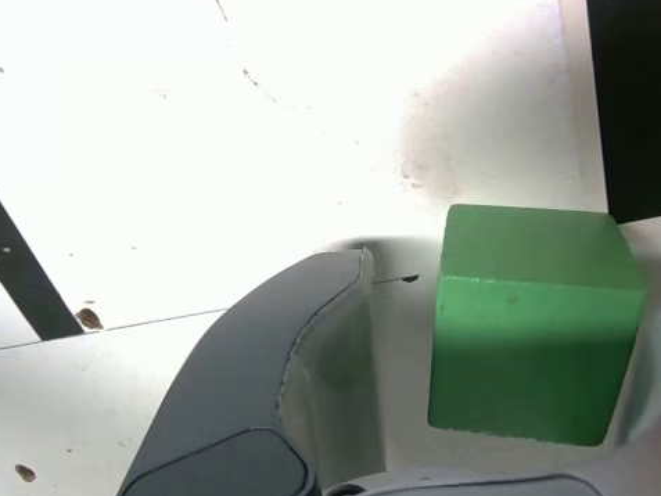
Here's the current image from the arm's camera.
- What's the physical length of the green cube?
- approx. 53 millimeters
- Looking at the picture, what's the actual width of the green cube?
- approx. 38 millimeters
